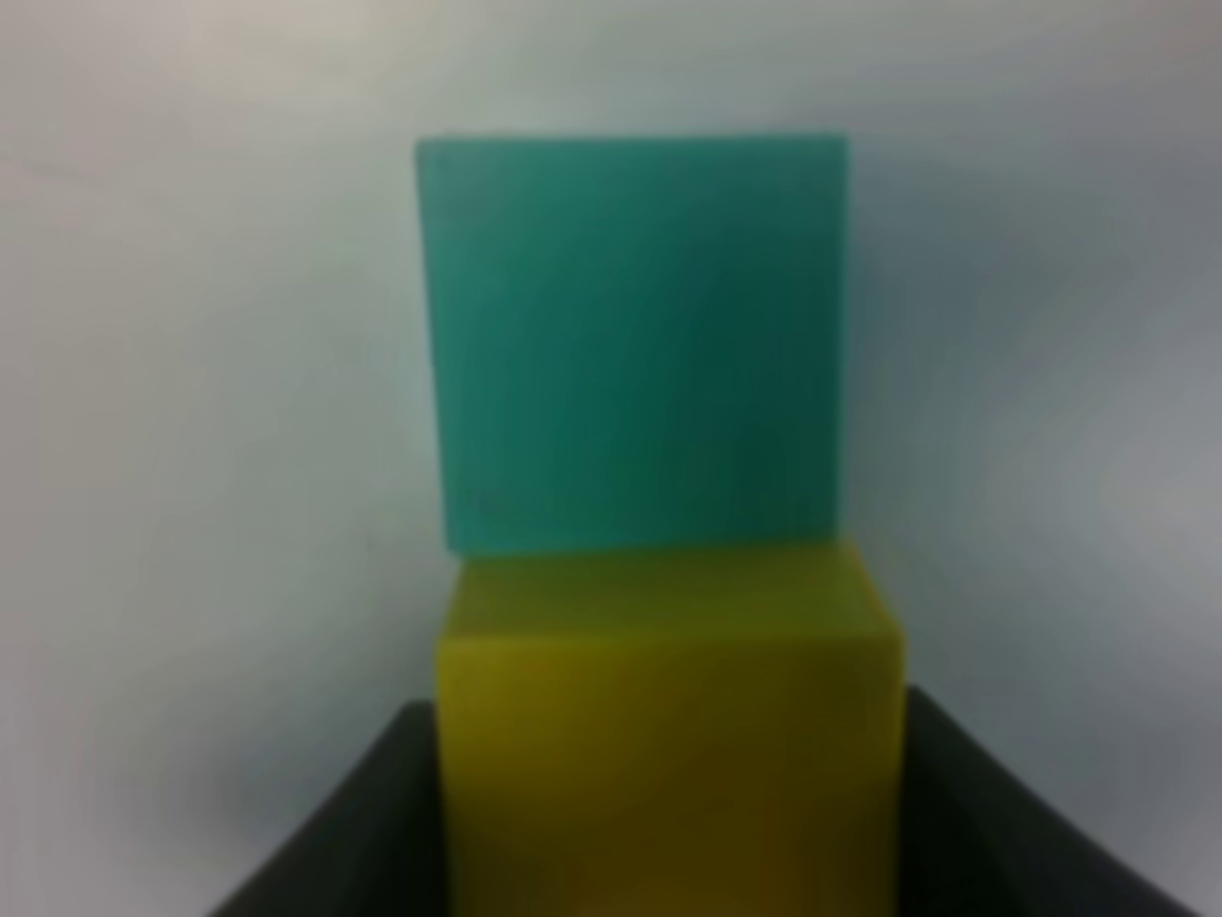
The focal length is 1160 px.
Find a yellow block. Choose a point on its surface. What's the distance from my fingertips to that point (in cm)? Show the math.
Where the fingertips would meet: at (639, 749), depth ≈ 12.0 cm
Yellow block: at (673, 725), depth ≈ 10.6 cm
Ahead = object depth - fingertip depth = 10.6 - 12.0 = -1.4 cm
Right of the fingertips ≈ 0.3 cm
Down from the fingertips ≈ -0.6 cm
Distance = √(ahead² + right² + down²) = √((-1.4)² + 0.3² + (-0.6)²) = 1.6 cm
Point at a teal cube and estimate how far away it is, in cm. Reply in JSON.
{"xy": [592, 386], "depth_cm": 12.8}
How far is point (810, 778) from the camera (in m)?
0.106
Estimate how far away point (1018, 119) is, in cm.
14.6
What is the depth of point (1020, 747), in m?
0.170
